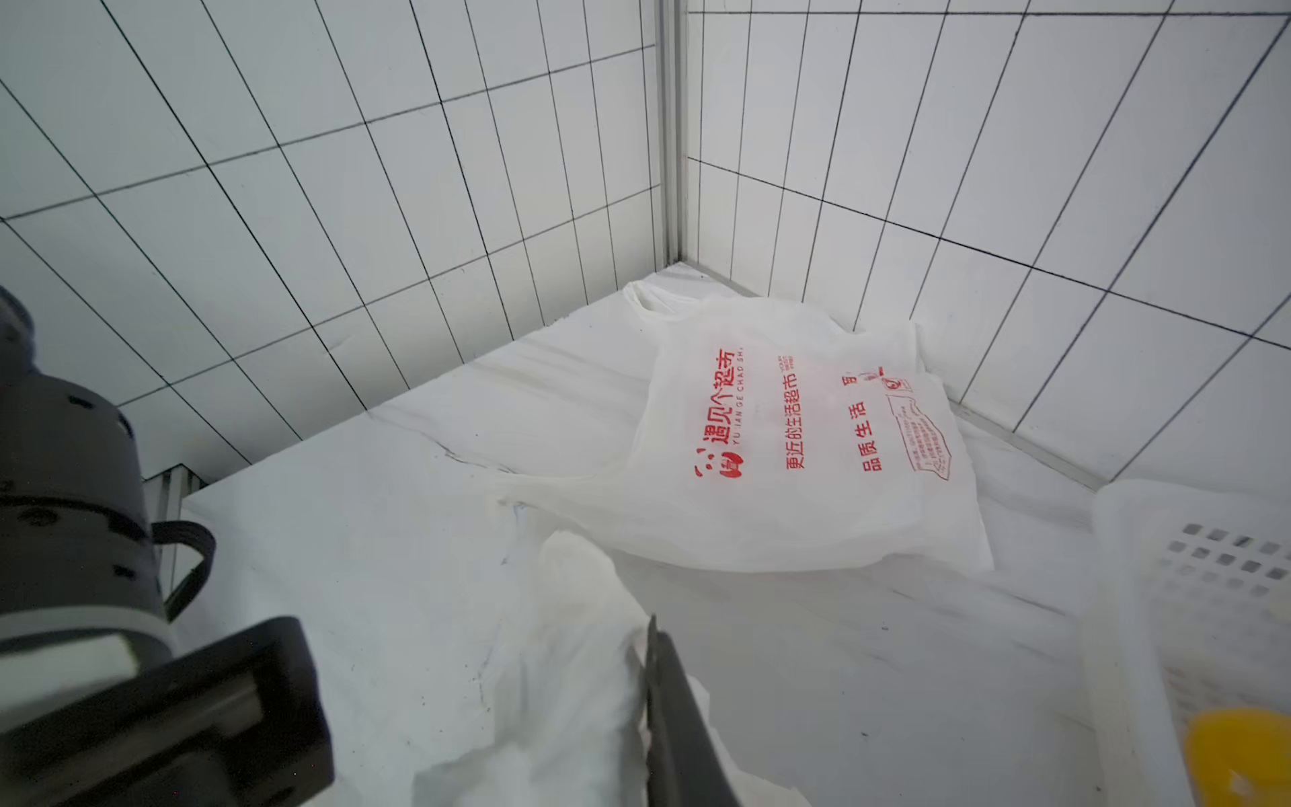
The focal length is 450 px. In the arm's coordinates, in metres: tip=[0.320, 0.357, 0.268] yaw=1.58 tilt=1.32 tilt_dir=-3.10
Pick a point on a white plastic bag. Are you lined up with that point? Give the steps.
White plastic bag: at (795, 463)
Spot straight below the gripper: (630, 660)
Offset right in the image ≈ 0.131 m
Offset up in the image ≈ 0.243 m
Image right, in the arm's axes = (cos(yaw), sin(yaw)) = (cos(1.58), sin(1.58)) = (-0.009, 1.000)
Image up, in the arm's axes = (-sin(yaw), cos(yaw)) = (-1.000, -0.009)
Move = offset right * image right + offset up * image up = 0.131 * (-0.009, 1.000) + 0.243 * (-1.000, -0.009) = (-0.244, 0.129) m
Target = tip + move = (0.320, 0.357) + (-0.244, 0.129) = (0.076, 0.486) m
Length of the move = sqrt((-0.244)^2 + 0.129^2) = 0.276 m
Lined up (within 0.02 m)? 0.276 >= 0.02, so no
